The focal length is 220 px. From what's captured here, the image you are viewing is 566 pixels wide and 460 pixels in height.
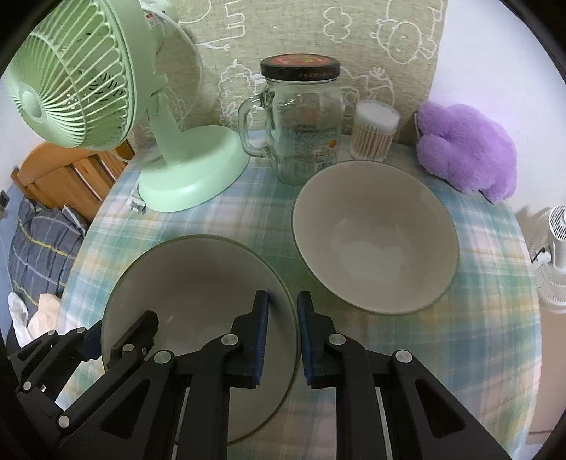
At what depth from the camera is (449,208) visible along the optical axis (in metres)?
0.221

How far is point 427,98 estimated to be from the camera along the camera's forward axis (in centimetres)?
21.6

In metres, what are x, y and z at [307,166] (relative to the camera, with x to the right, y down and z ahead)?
(0.027, -0.079, 0.217)

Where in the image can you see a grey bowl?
(374, 237)

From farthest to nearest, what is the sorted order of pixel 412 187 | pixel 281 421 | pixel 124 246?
pixel 124 246 → pixel 412 187 → pixel 281 421

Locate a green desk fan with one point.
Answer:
(105, 105)

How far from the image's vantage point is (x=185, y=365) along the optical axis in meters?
0.067

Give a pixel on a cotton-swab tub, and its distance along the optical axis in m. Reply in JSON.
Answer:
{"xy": [374, 128], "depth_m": 0.213}

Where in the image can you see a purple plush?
[466, 151]

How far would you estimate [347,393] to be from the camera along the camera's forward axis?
0.051 metres

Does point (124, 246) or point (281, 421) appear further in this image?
point (124, 246)

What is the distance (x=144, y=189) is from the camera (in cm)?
24.7

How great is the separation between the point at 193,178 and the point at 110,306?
179mm

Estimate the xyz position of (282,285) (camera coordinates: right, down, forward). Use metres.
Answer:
(0.001, 0.022, 0.112)

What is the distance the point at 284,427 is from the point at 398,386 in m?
0.127

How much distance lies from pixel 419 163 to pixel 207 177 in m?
0.282

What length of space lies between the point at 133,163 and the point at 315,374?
0.416m

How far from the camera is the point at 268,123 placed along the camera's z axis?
18.9 cm

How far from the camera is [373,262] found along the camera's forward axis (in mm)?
185

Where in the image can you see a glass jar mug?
(301, 120)

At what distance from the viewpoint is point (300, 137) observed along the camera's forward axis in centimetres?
18.6

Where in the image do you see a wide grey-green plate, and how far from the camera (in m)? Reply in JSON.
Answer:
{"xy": [198, 283], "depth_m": 0.148}

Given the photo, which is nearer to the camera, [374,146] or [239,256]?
[239,256]
